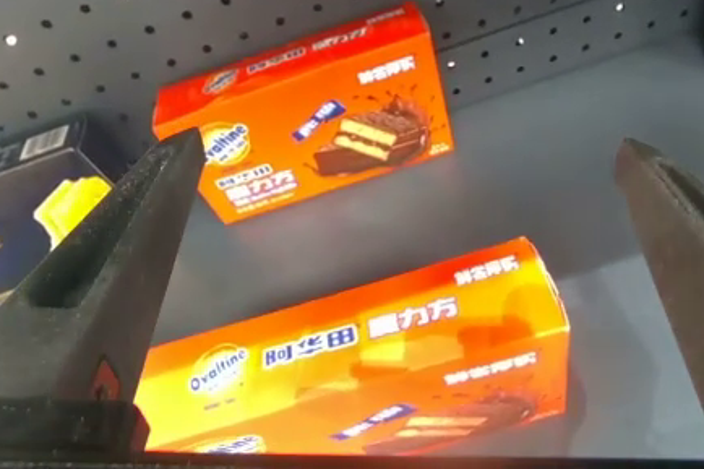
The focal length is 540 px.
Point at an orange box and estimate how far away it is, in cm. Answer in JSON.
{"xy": [318, 114], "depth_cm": 33.6}
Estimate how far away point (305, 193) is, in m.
0.382
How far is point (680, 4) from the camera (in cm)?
37.5
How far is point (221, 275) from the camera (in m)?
0.362
